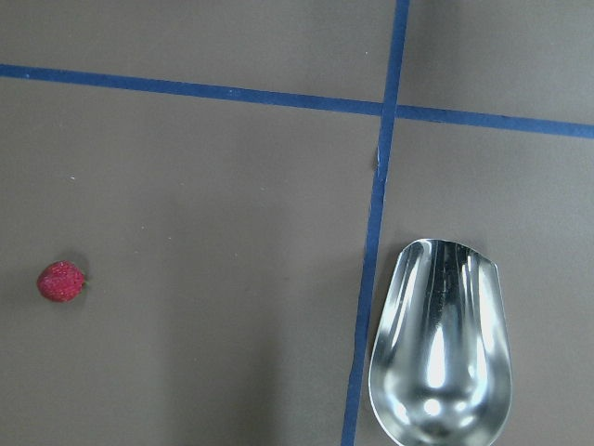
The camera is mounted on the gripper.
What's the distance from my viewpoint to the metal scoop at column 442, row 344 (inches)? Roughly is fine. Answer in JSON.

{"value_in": 12}

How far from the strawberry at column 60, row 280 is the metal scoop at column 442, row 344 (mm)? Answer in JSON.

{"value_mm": 284}

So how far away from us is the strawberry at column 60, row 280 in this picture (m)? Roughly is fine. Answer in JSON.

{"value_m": 0.32}

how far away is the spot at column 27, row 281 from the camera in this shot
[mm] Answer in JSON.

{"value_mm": 344}

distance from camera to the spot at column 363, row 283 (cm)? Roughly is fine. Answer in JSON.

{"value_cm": 33}

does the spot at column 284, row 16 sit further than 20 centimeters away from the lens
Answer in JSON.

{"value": true}

